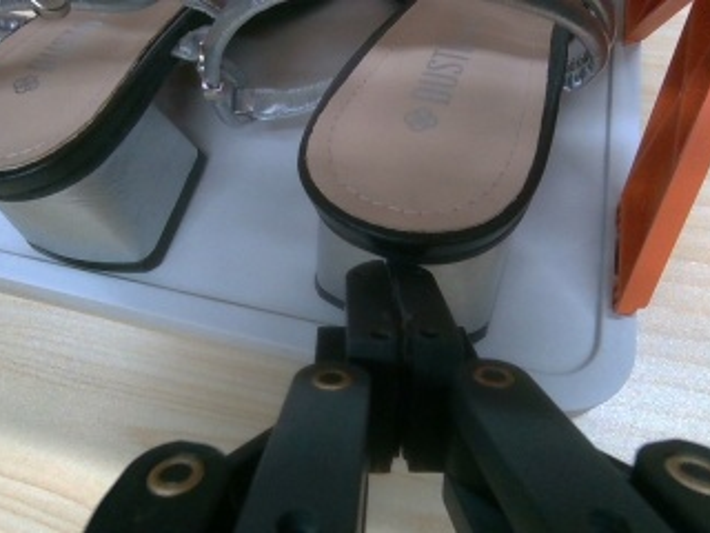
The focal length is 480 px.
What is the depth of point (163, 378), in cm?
15.0
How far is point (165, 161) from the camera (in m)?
0.151
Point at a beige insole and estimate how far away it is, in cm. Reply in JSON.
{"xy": [422, 149], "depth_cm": 8.9}
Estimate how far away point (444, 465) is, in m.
0.077
